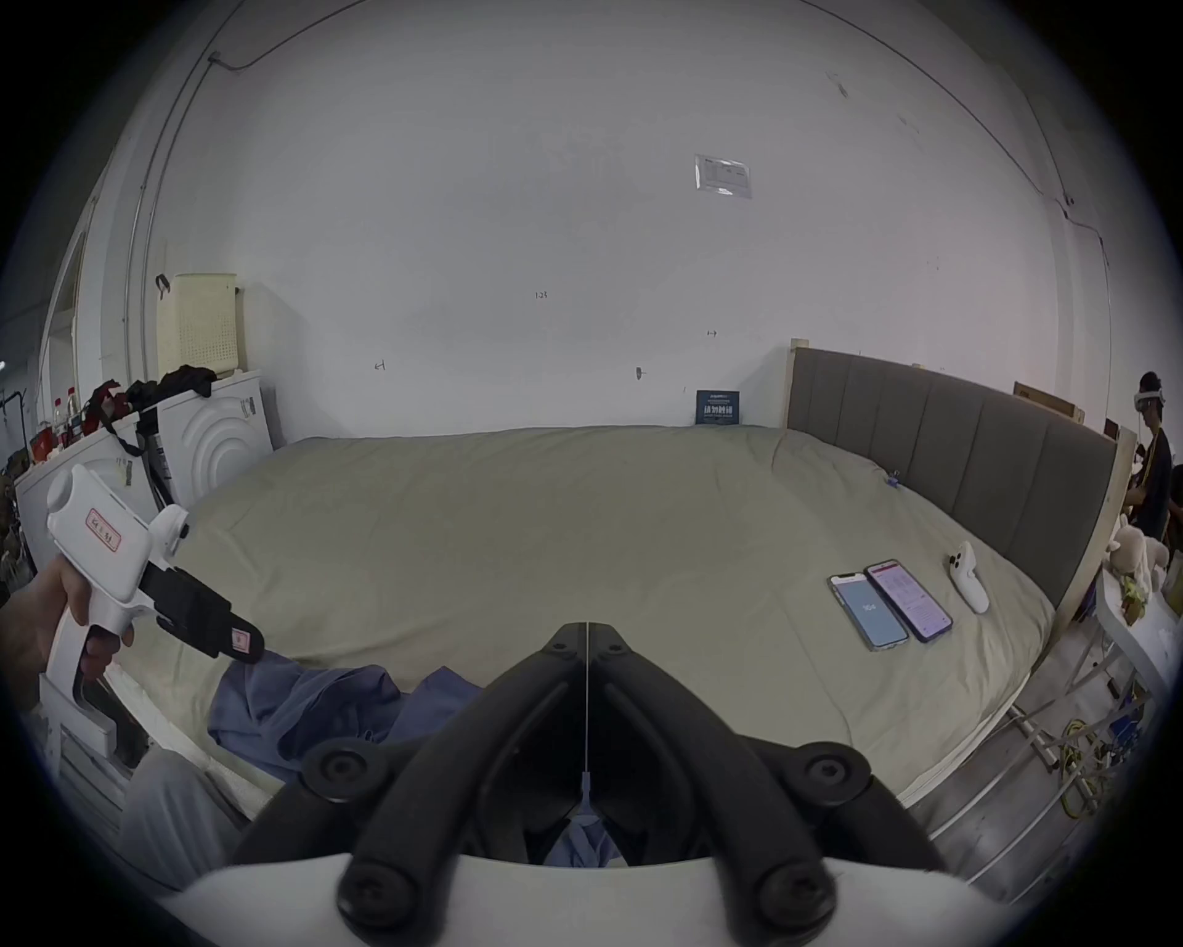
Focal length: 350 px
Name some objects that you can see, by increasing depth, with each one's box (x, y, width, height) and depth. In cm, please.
1. smartphone: [829, 572, 79, 78]; 32.0 cm
2. dark blue box: [695, 390, 44, 35]; 126.5 cm

